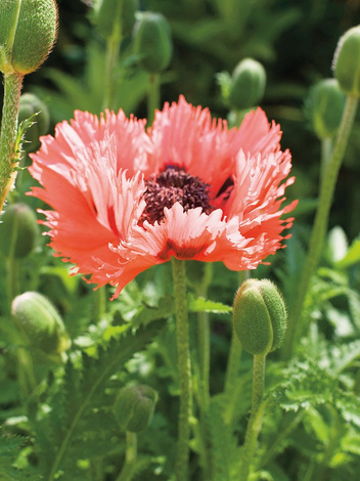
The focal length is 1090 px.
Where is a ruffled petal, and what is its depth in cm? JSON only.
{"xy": [87, 197], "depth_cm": 48.7}
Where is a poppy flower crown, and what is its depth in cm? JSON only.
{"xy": [162, 190], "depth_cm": 52.7}
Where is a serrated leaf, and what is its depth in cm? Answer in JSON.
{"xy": [83, 396], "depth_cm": 54.6}
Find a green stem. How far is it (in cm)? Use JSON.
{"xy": [204, 338], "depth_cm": 59.2}
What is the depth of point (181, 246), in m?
0.472
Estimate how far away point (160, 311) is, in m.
0.529
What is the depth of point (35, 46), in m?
0.443
